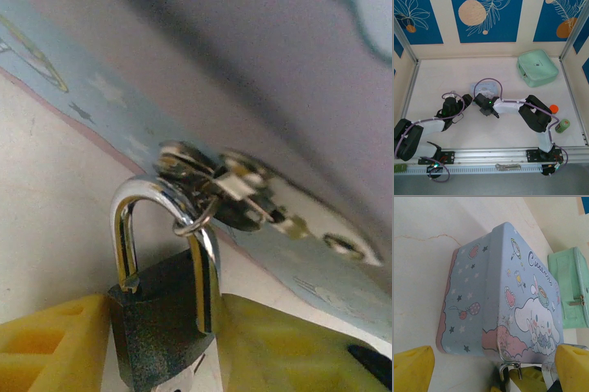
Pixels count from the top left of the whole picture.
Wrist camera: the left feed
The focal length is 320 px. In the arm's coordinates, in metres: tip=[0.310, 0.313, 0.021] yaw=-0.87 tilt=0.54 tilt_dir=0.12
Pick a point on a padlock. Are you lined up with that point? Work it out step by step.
Padlock: pixel (154, 318)
Spot straight below the gripper: (161, 310)
Error right in the image ≈ -0.008 m
Error up in the image ≈ 0.005 m (as if seen from straight overhead; perspective puts the point's pixel below the landing spot)
Image right, in the arm's axes = (cos(yaw), sin(yaw)) = (cos(-0.87), sin(-0.87)) = (0.645, -0.764)
Image up, in the arm's axes = (-sin(yaw), cos(yaw)) = (0.764, 0.645)
Move = error right × image right + error up × image up = -0.008 × (0.645, -0.764) + 0.005 × (0.764, 0.645) = (-0.001, 0.009) m
New position = tip + move = (0.310, 0.313) + (-0.001, 0.009) = (0.309, 0.322) m
Length of the move = √((-0.001)² + 0.009²) = 0.009 m
Lined up (within 0.02 m)? 0.009 < 0.02, so yes
